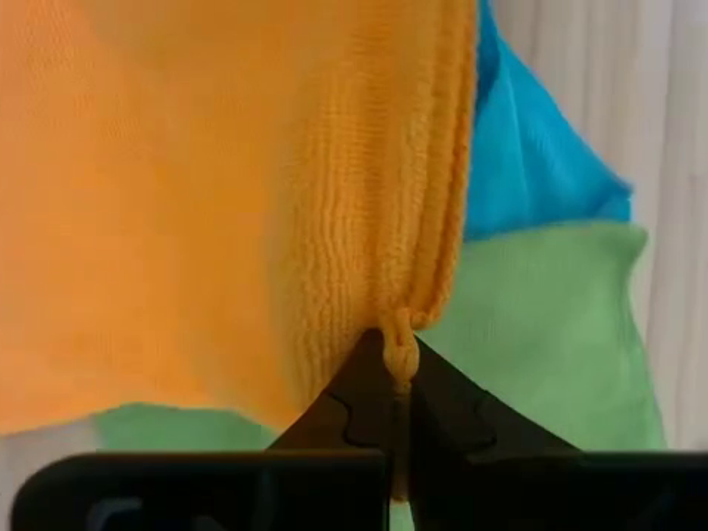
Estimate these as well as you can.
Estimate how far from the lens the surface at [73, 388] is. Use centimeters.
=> 21.3 centimeters
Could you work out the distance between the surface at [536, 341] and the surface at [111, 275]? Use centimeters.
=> 21.4 centimeters
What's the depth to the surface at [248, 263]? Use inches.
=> 7.4 inches
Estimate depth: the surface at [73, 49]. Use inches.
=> 7.8 inches
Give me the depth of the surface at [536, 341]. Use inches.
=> 10.2 inches
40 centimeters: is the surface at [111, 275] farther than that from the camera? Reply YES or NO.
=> NO
